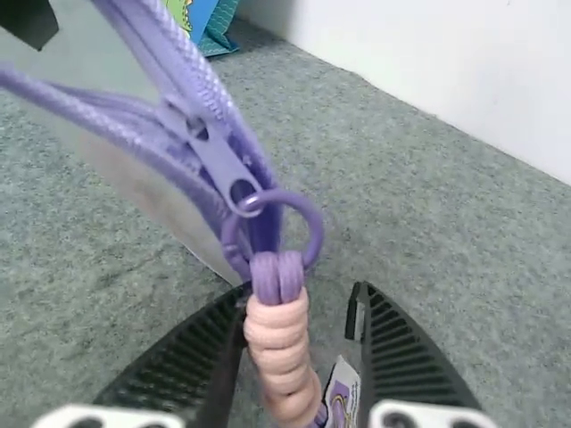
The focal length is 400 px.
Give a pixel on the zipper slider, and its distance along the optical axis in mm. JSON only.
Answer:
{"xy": [219, 165], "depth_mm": 106}

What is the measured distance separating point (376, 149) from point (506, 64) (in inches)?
5.56

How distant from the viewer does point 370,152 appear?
0.38m

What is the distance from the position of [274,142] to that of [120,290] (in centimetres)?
19.0

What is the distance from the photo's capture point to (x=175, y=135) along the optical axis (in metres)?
0.10

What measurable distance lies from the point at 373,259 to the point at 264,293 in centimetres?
19.9

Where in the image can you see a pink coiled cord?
(277, 343)

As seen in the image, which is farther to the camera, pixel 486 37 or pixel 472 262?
pixel 486 37

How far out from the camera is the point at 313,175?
35.1 centimetres

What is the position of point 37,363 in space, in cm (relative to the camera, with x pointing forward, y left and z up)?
(21.8, 14.0, -8.1)

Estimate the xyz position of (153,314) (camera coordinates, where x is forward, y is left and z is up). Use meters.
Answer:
(0.246, 0.086, -0.061)

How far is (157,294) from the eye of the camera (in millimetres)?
255

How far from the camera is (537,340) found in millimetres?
267

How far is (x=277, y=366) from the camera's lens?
108mm

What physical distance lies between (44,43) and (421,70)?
0.37 metres

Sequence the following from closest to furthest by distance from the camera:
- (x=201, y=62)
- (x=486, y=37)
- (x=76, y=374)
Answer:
1. (x=201, y=62)
2. (x=76, y=374)
3. (x=486, y=37)

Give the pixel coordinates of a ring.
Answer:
(298, 222)

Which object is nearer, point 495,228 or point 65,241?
point 65,241

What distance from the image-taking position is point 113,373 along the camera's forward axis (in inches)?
8.66

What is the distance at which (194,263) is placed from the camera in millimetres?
274
